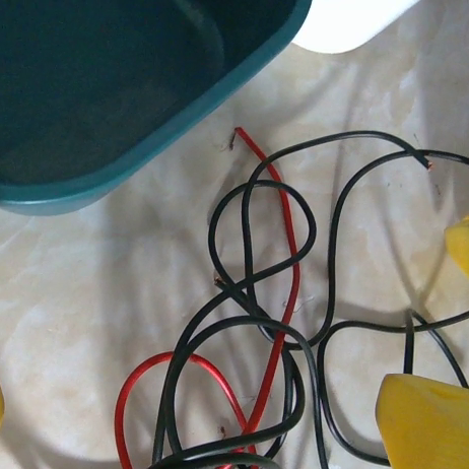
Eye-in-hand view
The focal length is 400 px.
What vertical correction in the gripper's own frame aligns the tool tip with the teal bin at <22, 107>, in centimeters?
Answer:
Up by 5.1 cm.
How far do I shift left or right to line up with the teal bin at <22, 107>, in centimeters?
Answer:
Left by 7.2 cm.
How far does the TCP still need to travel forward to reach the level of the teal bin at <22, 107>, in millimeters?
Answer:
Approximately 110 mm.
